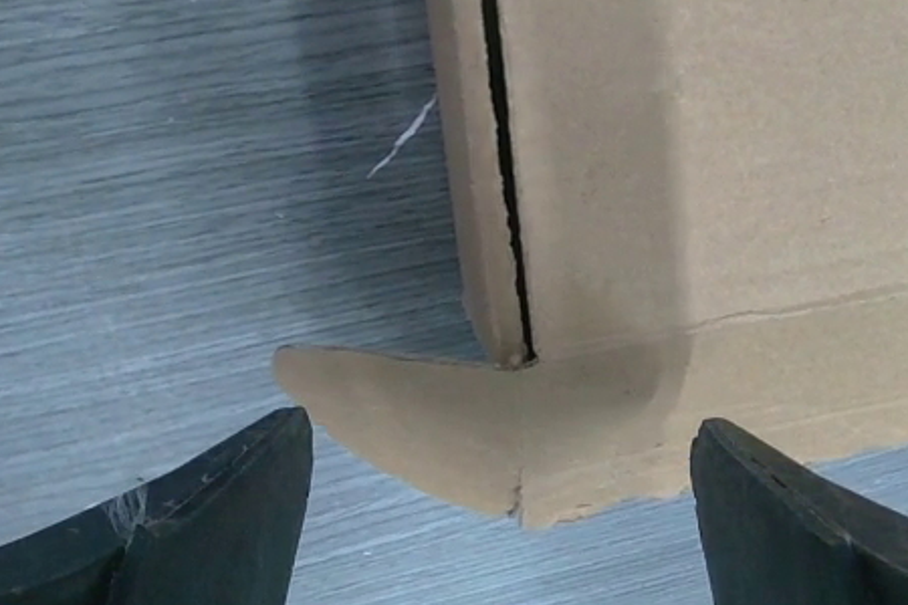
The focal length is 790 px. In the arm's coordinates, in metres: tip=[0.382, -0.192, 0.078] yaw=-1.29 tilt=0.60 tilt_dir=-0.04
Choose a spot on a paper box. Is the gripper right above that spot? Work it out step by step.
Paper box: pixel (828, 87)
Where the gripper would land: (486, 407)
Offset right in the picture ≈ 0.063 m
Offset up in the picture ≈ 0.061 m
Picture right, in the arm's axes = (cos(yaw), sin(yaw)) = (cos(-1.29), sin(-1.29)) = (0.277, -0.961)
Picture up, in the arm's axes = (-sin(yaw), cos(yaw)) = (0.961, 0.277)
Move = offset right × picture right + offset up × picture up = 0.063 × (0.277, -0.961) + 0.061 × (0.961, 0.277) = (0.076, -0.044) m
Target = tip + move = (0.382, -0.192) + (0.076, -0.044) = (0.458, -0.236) m
Length of the move = √(0.076² + (-0.044)²) = 0.088 m
Lined up (within 0.02 m)? 0.088 ≥ 0.02, so no
